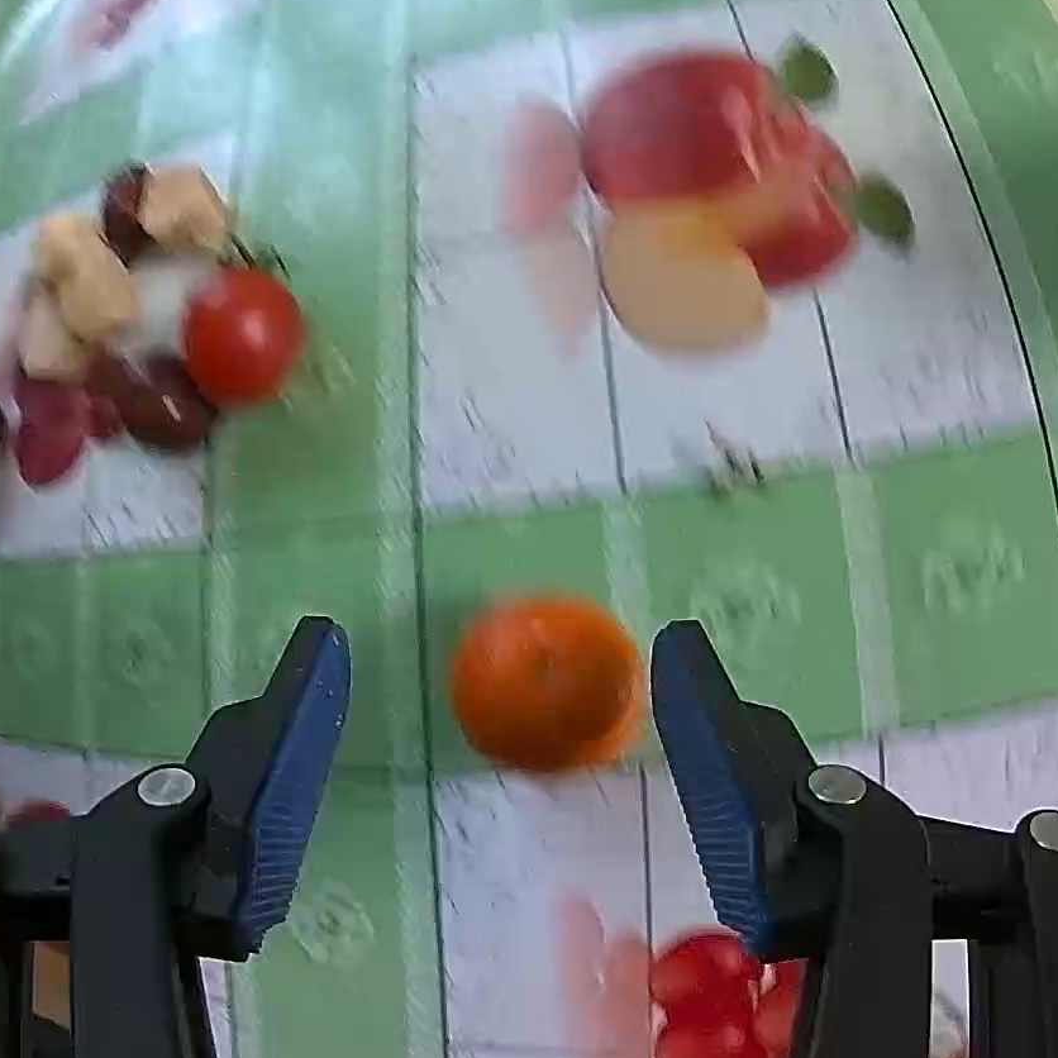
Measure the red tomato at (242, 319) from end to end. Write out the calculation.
Physical size ≈ 3.3 cm
Endpoints: (242, 268), (242, 403)
Size in pixels = 403 − 268 = 135 px
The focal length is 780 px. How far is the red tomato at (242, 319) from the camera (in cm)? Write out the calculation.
Distance from the camera = focal length × physical size / size in pixels = 780 × 3.3 / 135 = 19.1 cm
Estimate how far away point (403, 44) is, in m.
0.22
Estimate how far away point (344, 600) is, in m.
0.18
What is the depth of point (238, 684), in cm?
18.0
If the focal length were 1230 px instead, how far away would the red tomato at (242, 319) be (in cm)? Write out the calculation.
Distance from the camera = focal length × physical size / size in pixels = 1230 × 3.3 / 135 = 30.1 cm
